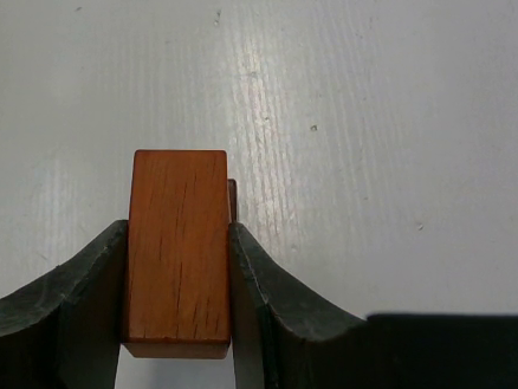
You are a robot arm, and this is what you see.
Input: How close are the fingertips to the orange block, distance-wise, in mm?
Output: 16 millimetres
